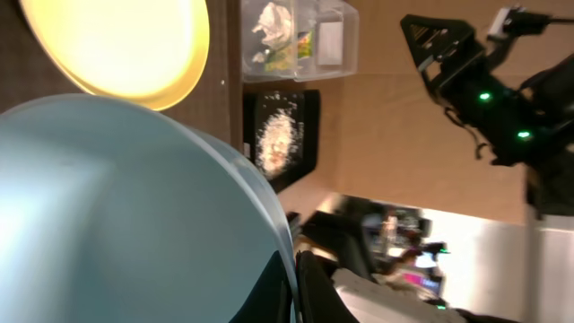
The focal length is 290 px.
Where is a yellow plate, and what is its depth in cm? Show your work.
Pixel: (126, 46)
Opposite edges: (48, 55), (206, 55)
Apparent size = 206 − 48 = 158 px
Physical size ≈ 15.8 cm
Depth = focal length × physical size / apparent size = 290 × 15.8 / 158 = 29.0 cm
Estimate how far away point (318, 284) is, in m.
0.068
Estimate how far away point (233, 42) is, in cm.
41.4
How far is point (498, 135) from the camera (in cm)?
32.3
